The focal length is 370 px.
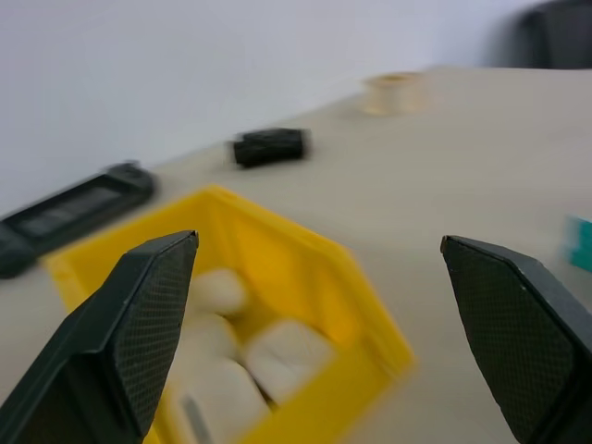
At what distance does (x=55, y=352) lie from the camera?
5.6cm

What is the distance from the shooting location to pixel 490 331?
0.076 m

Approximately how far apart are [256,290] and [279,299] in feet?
0.109

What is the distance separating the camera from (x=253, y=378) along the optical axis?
205 mm

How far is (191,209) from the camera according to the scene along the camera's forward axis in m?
0.274

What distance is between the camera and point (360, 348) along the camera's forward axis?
6.70 inches

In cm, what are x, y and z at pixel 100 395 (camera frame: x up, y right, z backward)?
(-2.8, -3.2, -5.9)

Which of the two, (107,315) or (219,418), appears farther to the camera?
(219,418)

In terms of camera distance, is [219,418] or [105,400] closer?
[105,400]

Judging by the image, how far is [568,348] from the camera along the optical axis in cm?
5.7

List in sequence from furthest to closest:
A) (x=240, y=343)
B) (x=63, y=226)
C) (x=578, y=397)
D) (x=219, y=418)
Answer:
(x=63, y=226) > (x=240, y=343) > (x=219, y=418) > (x=578, y=397)

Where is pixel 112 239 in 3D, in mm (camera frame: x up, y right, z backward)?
(-10, -127, -251)

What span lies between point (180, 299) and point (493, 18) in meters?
1.033

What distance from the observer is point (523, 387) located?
0.067 m

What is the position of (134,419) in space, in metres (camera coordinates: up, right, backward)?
(-0.034, -0.028, -0.063)

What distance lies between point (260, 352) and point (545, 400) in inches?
6.47

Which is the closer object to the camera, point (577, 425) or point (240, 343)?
point (577, 425)

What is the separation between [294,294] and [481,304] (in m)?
0.165

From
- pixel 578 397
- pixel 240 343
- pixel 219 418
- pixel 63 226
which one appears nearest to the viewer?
pixel 578 397

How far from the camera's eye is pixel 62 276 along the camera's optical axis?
22.4 centimetres

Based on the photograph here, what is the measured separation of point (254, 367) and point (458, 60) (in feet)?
2.910

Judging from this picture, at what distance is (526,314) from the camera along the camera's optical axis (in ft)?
0.215

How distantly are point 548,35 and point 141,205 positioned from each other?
3.238ft
